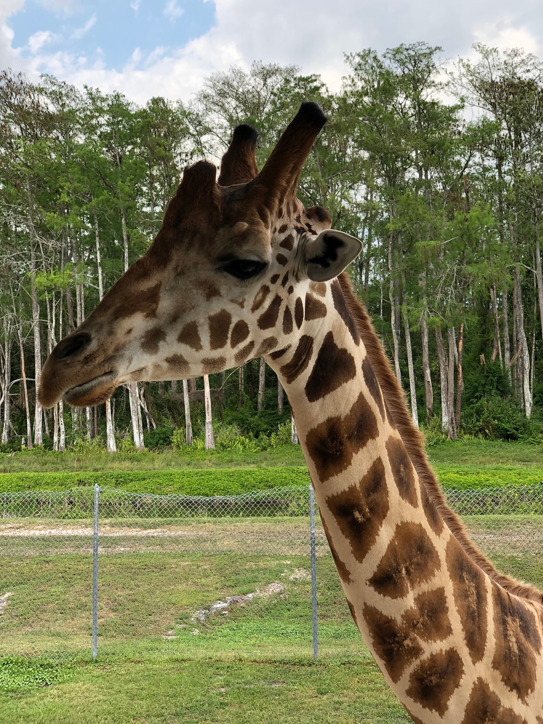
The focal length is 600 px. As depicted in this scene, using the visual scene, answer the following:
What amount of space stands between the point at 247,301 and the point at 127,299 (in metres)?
0.30

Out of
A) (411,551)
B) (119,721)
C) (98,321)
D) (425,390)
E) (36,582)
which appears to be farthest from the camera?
(425,390)

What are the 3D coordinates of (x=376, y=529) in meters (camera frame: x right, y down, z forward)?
(0.28, 0.46, 1.64)

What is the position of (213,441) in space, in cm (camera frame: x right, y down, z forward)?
(-232, 316, 2411)

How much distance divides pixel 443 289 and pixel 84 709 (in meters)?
21.1

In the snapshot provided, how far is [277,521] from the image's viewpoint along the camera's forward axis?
12.7m

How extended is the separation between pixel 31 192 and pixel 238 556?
68.4 ft

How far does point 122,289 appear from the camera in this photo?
1480mm

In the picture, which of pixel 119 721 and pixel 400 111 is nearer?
pixel 119 721

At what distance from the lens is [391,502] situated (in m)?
1.70

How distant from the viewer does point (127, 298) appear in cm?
146

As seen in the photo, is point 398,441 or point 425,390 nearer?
point 398,441

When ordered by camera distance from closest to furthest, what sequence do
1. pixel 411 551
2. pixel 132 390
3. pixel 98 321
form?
pixel 98 321 < pixel 411 551 < pixel 132 390

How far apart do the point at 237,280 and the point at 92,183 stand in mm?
24875

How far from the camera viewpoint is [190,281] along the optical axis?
1.50 metres

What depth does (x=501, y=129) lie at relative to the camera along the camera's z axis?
84.7ft

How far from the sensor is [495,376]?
27.7 meters

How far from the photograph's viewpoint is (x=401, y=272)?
2531 centimetres

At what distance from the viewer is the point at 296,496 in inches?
582

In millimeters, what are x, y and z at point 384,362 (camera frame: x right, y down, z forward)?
(357, 0, 1903)

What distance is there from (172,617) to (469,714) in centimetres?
818

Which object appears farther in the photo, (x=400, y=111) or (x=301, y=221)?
(x=400, y=111)

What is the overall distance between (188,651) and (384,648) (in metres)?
7.11
